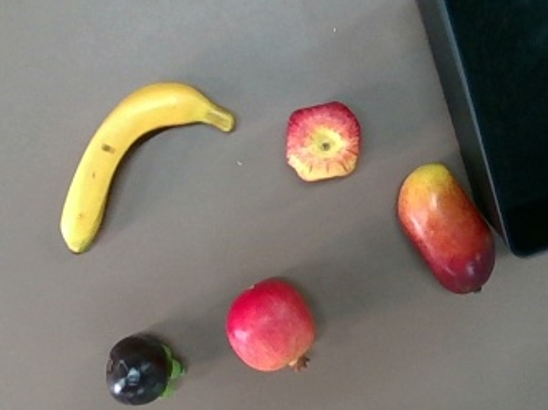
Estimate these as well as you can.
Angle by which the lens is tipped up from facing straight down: 11°
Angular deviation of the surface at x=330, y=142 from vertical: 85°
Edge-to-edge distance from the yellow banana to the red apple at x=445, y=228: 6.1 inches
